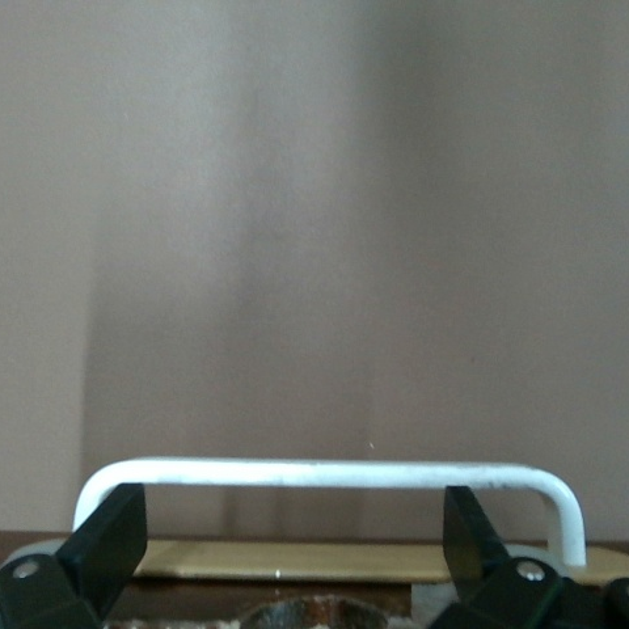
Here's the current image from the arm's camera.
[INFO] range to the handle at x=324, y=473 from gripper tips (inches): 0.7
